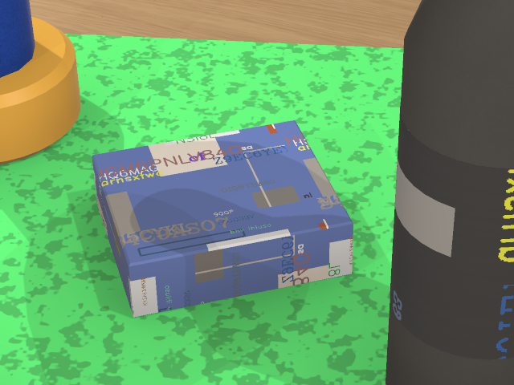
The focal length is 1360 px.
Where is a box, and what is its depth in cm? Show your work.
Location: (220, 217)
Endpoints: (108, 237), (334, 192)
Apparent span = sqrt((334 - 108)^2 + (237 - 192)^2) = 230 px
True span: about 9.2 cm
Depth = focal length * true span / apparent span = 1360 * 9.2 / 230 = 54.4 cm
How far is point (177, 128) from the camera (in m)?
0.618
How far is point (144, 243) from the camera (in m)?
0.508
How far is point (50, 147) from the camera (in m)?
0.607
